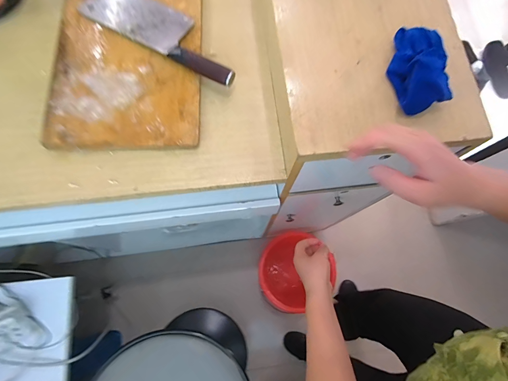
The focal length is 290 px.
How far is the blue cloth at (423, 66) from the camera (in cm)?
41.8
